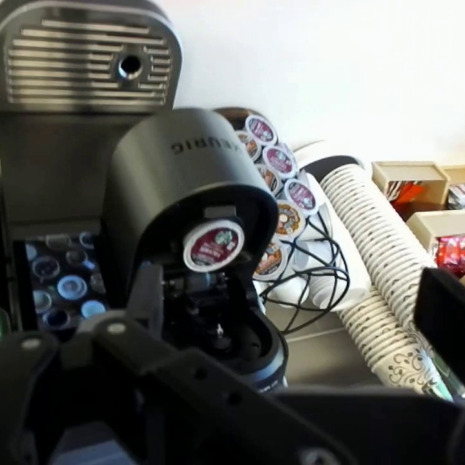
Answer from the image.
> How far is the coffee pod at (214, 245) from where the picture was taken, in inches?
approx. 14.3 in
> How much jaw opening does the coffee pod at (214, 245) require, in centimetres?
approx. 4.9 cm
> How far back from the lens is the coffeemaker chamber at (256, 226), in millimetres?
approx. 391 mm
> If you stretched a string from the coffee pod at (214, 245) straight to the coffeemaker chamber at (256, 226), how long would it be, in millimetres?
approx. 47 mm
